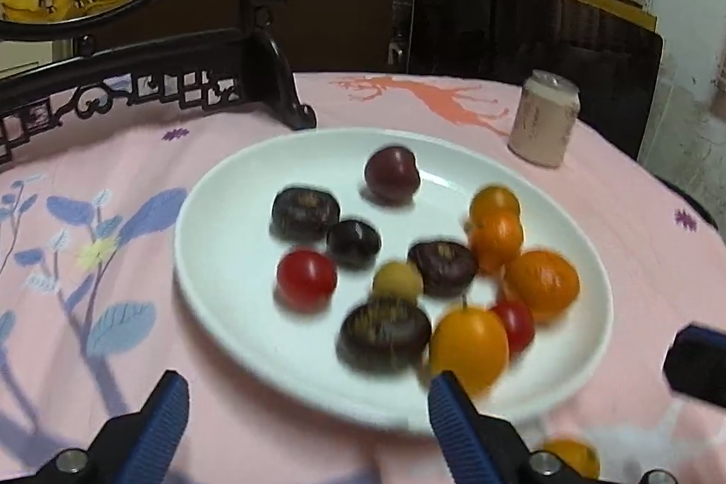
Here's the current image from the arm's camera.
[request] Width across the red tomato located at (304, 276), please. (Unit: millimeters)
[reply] Around 29mm
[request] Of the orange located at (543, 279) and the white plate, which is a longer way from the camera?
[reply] The white plate
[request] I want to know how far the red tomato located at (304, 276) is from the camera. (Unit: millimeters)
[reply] Around 208mm
